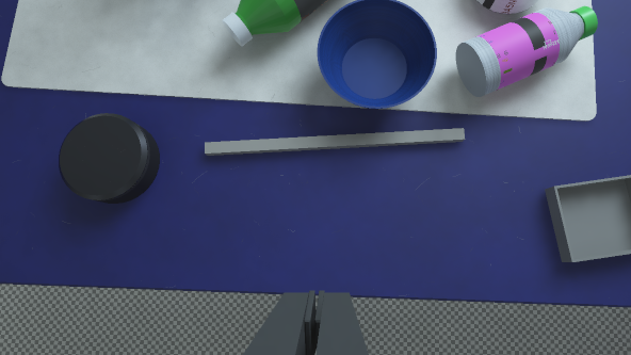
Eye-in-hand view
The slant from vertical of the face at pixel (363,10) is 27°.
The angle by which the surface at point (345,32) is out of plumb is 34°.
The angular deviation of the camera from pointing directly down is 11°.
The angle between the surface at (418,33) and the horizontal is 61°.
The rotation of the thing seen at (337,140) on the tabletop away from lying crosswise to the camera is 2°.
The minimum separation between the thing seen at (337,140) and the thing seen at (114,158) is 4.7 centimeters.
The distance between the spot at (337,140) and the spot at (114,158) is 21.2 centimeters.
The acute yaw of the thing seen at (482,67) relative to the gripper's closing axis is 24°.
